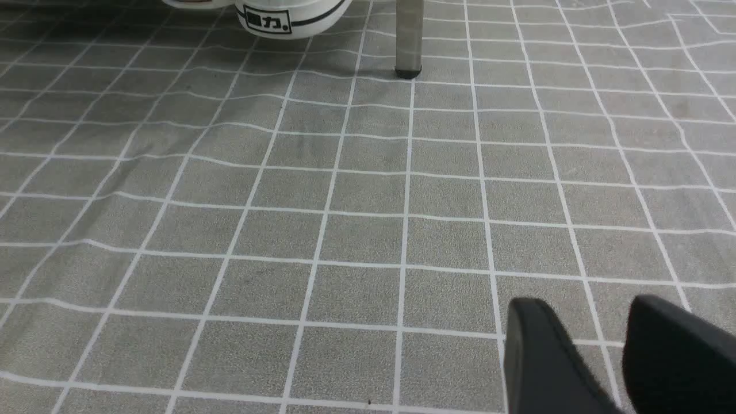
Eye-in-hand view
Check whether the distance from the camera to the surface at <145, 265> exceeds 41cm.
No.
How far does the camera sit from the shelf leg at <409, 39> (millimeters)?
404mm.
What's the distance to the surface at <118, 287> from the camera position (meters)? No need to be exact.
0.27m.
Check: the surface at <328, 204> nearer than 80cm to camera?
Yes.
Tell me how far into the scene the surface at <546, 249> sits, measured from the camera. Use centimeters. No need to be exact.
29cm.
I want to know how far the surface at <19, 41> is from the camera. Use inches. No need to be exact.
19in.
